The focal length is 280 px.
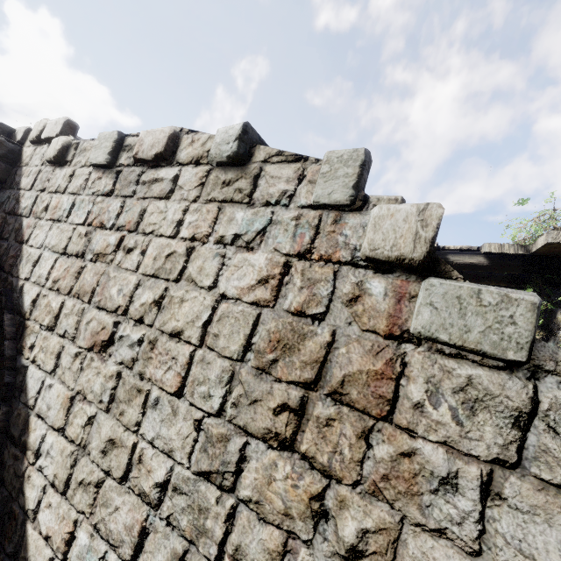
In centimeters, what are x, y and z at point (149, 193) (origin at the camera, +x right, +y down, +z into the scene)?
(-143, -95, 307)

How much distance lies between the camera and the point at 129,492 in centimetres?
224

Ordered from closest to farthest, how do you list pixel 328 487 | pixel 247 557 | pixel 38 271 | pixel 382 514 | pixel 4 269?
1. pixel 382 514
2. pixel 328 487
3. pixel 247 557
4. pixel 38 271
5. pixel 4 269

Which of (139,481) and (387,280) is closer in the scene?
(387,280)

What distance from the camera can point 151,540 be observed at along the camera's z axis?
2.06m

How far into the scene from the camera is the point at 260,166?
251cm

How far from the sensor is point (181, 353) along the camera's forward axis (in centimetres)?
229

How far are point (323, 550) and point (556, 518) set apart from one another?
1132 millimetres

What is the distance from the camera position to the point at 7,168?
4.85 meters

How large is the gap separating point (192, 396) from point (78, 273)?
7.04 feet

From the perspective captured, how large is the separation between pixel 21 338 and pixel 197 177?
2.96 metres

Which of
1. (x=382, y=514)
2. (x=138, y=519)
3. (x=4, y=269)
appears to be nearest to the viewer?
(x=382, y=514)

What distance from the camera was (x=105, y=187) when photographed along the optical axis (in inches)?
135

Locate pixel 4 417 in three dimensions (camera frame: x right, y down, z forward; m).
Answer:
(-3.13, 1.56, 3.19)

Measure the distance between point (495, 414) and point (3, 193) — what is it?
698 centimetres

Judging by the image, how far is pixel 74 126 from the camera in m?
4.32

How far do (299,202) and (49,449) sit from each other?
339 cm

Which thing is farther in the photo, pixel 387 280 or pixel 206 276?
pixel 206 276

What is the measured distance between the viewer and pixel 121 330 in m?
2.65

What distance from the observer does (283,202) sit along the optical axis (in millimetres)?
2303

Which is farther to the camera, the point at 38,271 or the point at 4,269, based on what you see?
the point at 4,269

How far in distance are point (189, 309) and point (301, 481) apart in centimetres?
148

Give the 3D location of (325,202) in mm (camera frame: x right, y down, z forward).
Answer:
(338, -581, 2102)
